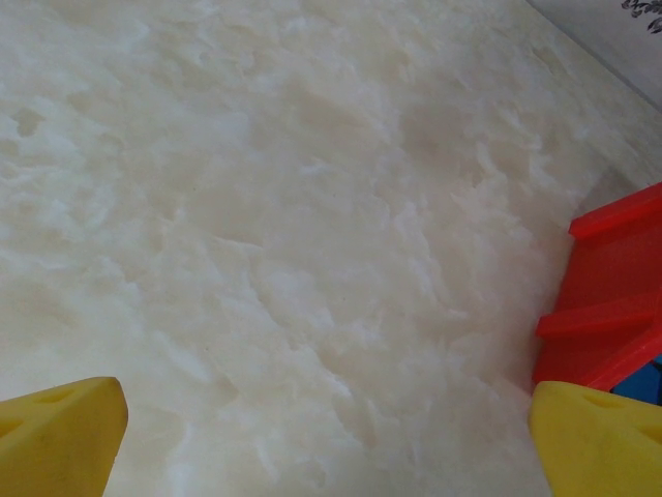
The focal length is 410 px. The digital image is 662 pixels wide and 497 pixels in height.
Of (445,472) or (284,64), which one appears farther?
(284,64)

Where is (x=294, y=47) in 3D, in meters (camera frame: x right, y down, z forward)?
(-0.019, -0.129, 0.254)

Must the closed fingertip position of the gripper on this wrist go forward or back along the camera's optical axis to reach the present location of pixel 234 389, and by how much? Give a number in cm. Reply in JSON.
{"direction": "forward", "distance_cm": 8.2}

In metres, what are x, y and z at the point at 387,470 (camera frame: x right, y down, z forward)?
(0.030, 0.103, 0.190)

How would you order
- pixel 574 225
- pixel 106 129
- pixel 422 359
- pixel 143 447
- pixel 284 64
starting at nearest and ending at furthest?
pixel 143 447, pixel 106 129, pixel 422 359, pixel 284 64, pixel 574 225

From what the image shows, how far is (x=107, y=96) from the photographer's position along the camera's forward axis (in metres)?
0.197

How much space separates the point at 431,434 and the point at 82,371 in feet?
0.533

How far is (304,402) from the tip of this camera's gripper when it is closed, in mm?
99

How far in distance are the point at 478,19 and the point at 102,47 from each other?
0.297 metres

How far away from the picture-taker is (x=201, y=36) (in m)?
0.230

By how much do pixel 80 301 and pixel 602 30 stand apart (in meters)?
0.512

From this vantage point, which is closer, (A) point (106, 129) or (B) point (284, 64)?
(A) point (106, 129)

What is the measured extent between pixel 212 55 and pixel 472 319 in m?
0.213

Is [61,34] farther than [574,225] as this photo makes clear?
No

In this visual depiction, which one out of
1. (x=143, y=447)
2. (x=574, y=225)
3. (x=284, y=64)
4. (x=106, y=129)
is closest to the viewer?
(x=143, y=447)

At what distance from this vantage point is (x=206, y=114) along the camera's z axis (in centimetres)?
21.5

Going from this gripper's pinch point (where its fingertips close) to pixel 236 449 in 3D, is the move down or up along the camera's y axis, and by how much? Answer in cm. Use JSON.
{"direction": "down", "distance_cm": 4.8}

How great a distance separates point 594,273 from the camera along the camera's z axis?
0.254 metres

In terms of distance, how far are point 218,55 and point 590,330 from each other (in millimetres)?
255

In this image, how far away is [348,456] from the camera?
0.607 ft

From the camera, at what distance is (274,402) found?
0.593 ft

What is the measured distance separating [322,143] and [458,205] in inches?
3.86

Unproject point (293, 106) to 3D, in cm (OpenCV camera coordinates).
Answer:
(-1.8, -8.6, 23.9)

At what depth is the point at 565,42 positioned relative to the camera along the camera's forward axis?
39.0cm

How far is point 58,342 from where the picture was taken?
0.157 metres

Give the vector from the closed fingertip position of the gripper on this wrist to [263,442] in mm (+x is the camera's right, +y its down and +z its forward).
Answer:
(-27, 47, 80)

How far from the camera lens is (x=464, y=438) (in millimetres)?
211
